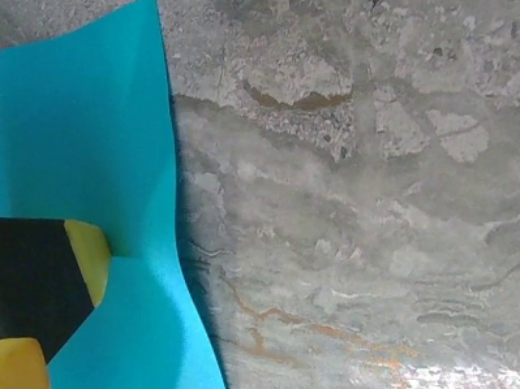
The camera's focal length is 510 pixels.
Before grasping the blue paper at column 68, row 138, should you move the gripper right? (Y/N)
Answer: N
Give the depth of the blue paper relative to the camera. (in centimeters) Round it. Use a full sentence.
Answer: From the lens, the blue paper is about 23 centimetres away.
